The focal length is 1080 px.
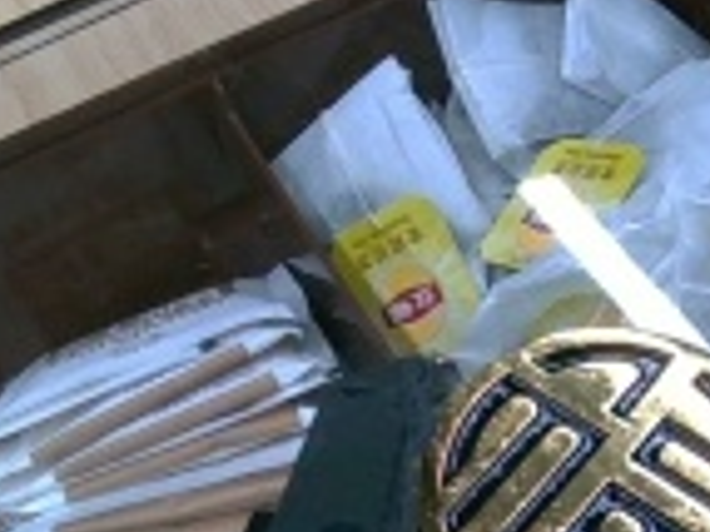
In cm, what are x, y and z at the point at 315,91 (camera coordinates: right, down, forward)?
(-0.7, -3.7, 24.0)

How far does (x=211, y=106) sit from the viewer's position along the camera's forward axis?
0.233 metres

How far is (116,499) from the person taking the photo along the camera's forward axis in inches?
7.46

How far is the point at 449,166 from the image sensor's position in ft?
0.734

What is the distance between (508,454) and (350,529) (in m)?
0.023

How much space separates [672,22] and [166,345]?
0.136 metres

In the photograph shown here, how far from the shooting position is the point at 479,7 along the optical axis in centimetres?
24.0

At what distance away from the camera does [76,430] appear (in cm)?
20.6

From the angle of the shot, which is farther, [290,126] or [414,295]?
[290,126]

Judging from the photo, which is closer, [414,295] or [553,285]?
[553,285]

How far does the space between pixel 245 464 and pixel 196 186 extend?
0.252ft

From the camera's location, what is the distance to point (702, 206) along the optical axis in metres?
0.186

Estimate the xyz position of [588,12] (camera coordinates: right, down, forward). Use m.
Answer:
(0.052, -0.056, 0.239)

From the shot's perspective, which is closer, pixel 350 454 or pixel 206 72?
pixel 350 454

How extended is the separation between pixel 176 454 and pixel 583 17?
0.128m

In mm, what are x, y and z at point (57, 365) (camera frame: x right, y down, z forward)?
(-58, 20, 222)

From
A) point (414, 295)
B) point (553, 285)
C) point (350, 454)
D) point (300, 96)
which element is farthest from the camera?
point (300, 96)

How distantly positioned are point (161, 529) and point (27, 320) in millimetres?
81

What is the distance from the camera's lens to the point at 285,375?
0.204m

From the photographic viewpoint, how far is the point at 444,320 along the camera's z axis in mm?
213

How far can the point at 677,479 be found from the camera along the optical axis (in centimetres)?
8.6

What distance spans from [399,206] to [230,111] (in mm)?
41

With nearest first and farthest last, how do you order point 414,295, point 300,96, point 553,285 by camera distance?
point 553,285 < point 414,295 < point 300,96
